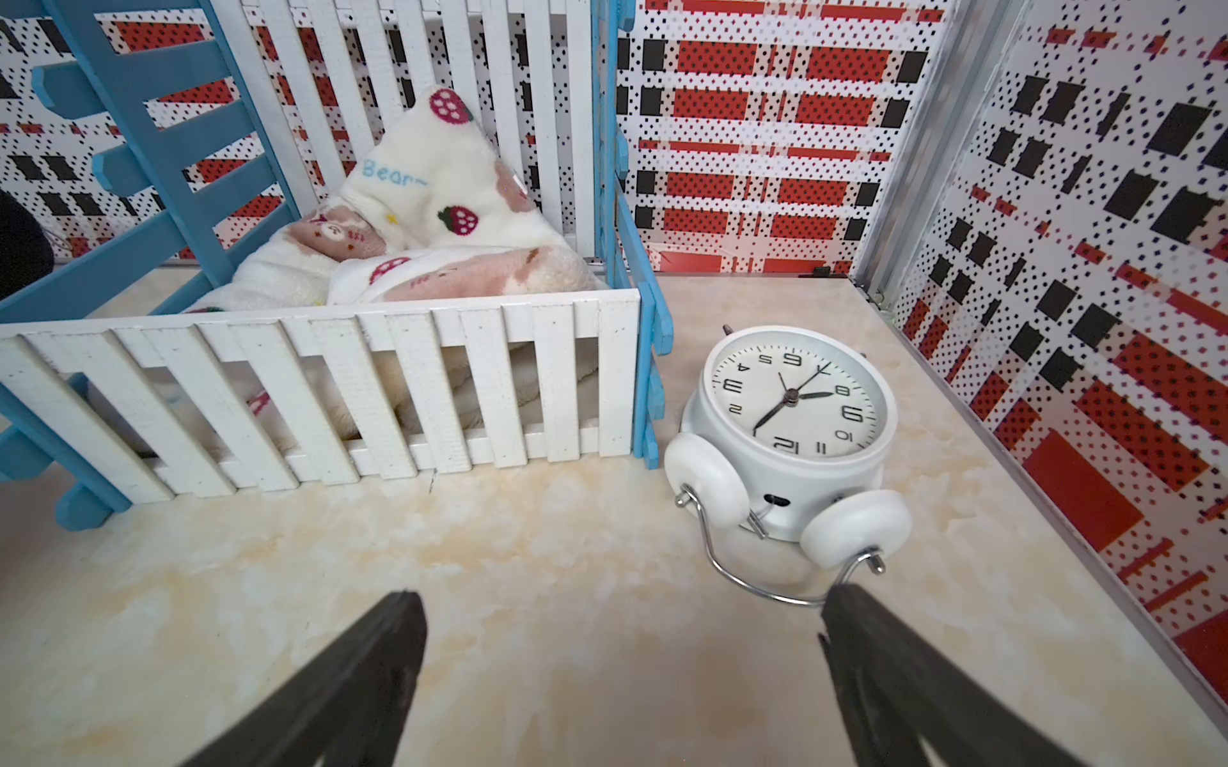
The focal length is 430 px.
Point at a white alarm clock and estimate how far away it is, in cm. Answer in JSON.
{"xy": [778, 451], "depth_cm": 20.4}
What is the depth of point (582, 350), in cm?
22.6
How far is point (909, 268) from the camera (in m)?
0.462
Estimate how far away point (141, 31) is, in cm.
34.5
